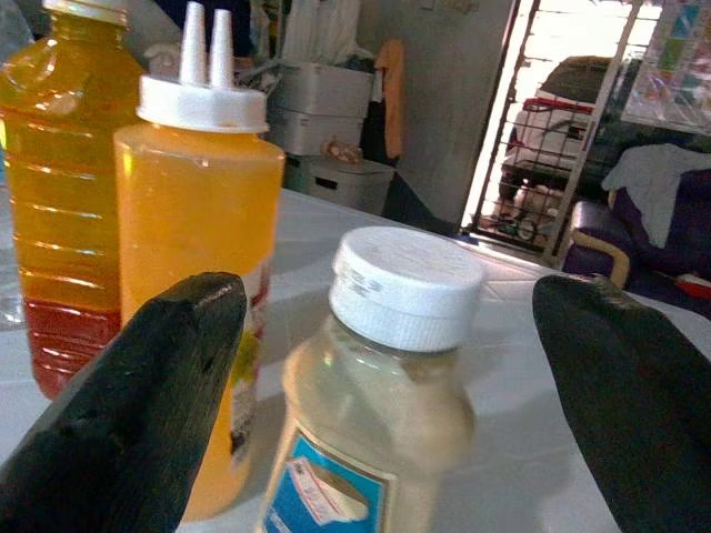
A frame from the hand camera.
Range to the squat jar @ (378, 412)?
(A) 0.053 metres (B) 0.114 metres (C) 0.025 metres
(B)

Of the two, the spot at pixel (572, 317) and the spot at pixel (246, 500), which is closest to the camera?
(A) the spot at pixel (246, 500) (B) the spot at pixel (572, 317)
(B)

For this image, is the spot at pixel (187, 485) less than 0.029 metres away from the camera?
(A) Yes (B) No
(B)

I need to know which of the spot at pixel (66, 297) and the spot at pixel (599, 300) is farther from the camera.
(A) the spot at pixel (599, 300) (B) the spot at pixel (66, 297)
(B)

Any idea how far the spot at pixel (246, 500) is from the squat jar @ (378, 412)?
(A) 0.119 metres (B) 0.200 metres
(A)

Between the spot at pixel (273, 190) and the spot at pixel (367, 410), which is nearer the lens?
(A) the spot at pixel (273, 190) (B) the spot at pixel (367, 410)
(B)

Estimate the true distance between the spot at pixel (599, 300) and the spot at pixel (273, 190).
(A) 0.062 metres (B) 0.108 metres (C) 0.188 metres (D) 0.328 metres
(B)

